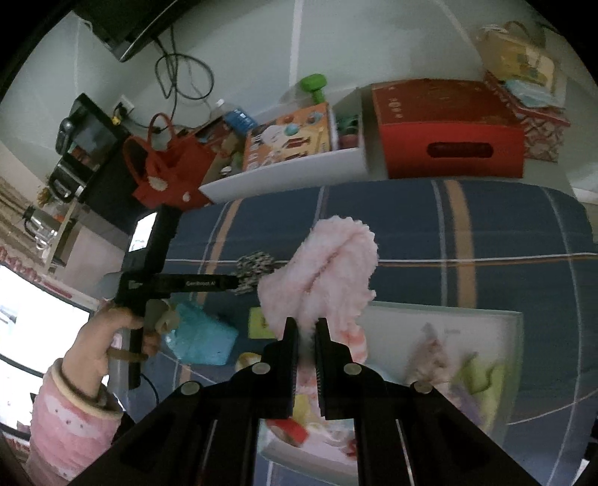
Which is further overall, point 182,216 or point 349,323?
point 182,216

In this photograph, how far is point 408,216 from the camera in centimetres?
31.8

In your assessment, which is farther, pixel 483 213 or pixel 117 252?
pixel 117 252

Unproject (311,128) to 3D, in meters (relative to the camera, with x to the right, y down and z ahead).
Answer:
(0.018, -0.306, 0.456)

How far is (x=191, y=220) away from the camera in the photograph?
21.60 inches

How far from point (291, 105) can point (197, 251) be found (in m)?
0.507

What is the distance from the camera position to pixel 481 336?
8.08 inches

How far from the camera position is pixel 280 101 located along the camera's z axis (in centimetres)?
57.1

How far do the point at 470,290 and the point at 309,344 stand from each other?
244 mm

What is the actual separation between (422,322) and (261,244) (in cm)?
29.2

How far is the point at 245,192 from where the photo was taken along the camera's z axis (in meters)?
0.517

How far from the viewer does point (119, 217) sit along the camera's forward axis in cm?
58.9

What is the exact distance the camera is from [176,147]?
53.4cm

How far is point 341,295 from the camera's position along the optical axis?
137mm

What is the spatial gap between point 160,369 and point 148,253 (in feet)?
1.117

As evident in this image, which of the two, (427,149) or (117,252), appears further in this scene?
(117,252)

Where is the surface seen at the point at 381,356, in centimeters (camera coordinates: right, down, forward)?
(9.5, 11.3, 25.2)

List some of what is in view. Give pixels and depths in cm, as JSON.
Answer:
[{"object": "fluffy pink cloth", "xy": [323, 269], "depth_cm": 14.2}, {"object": "red box", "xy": [448, 131], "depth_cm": 31.8}]
